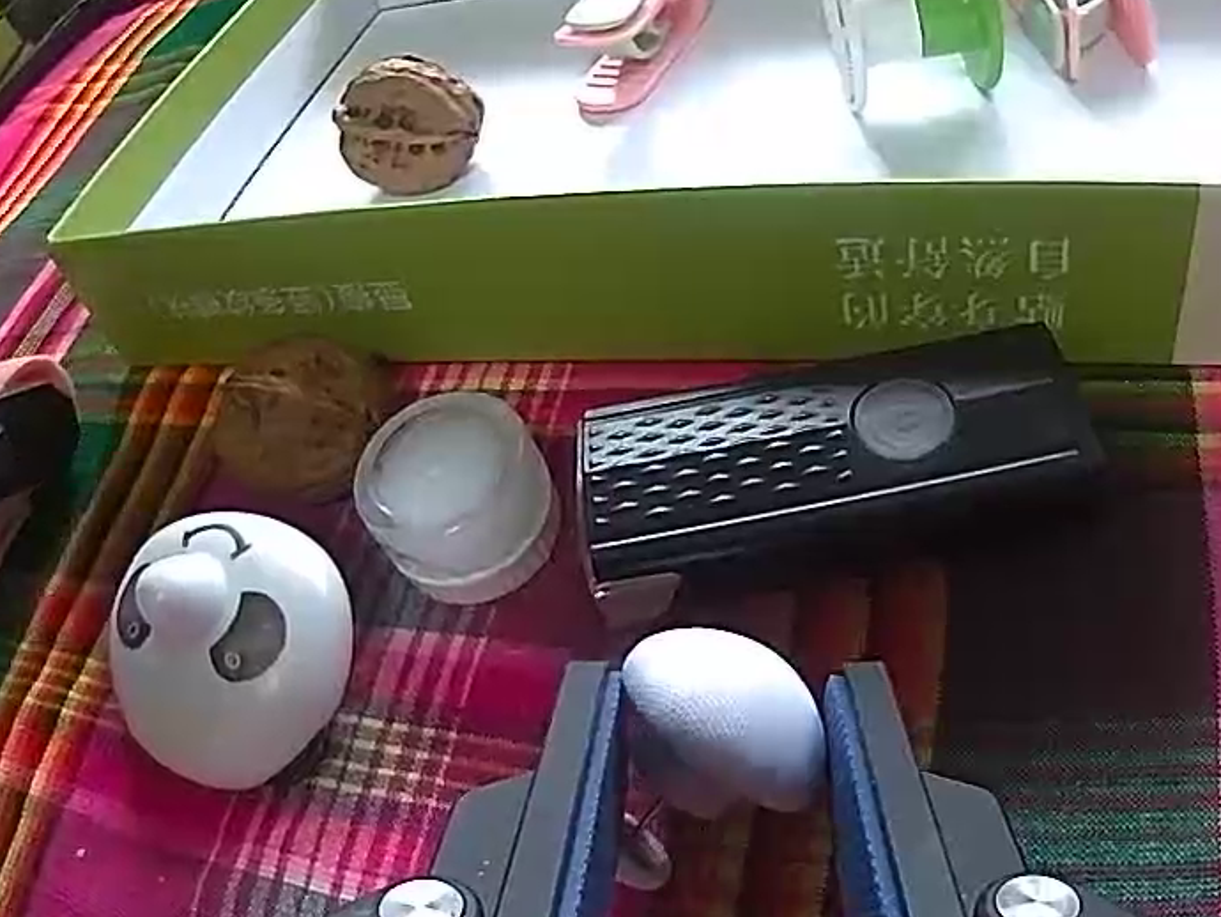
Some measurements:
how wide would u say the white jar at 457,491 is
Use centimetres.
2.7 cm.
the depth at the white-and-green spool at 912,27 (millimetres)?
200 mm.
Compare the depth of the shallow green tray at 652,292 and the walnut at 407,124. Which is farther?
The walnut.
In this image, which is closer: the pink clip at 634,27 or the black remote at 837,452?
The black remote.
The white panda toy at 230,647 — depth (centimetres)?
13.8 cm.
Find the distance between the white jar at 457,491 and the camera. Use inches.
5.9 in.
